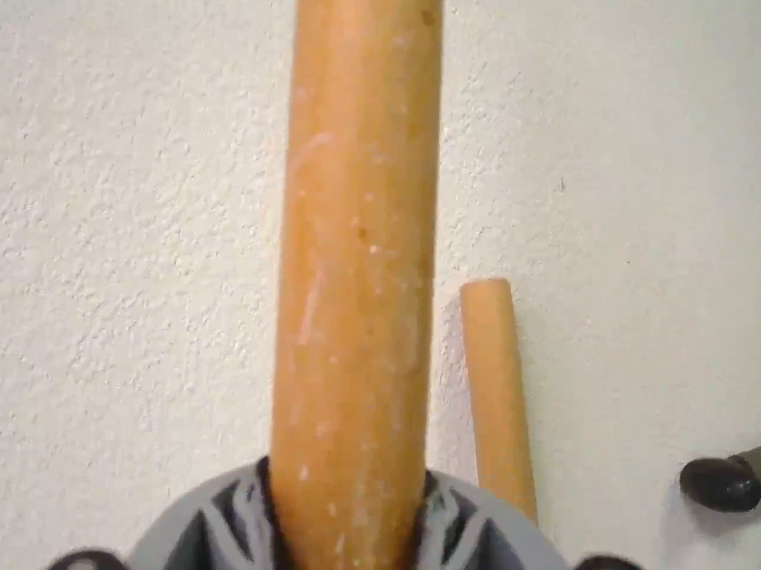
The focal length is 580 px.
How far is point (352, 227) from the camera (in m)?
0.106
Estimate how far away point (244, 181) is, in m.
0.318
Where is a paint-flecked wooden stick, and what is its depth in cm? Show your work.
Pixel: (361, 185)
Edges: (283, 220), (434, 226)
Size in the image = sqrt((434 - 283)**2 + (226 - 220)**2) = 151 px
Physical size ~ 2.9 cm
Depth = focal length * physical size / size in the image = 580 * 2.9 / 151 = 11.1 cm
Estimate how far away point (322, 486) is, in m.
0.104
